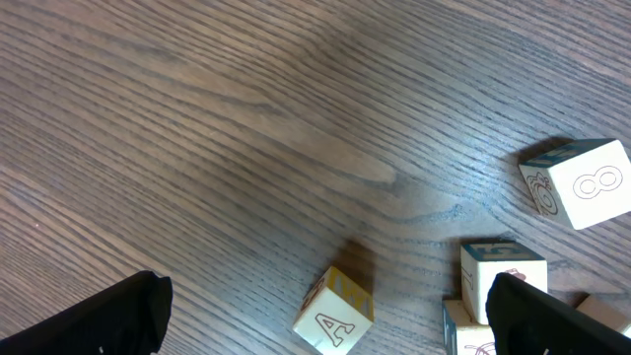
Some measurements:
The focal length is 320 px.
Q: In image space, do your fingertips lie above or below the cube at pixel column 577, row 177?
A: below
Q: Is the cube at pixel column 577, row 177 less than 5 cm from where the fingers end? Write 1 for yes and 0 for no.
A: 0
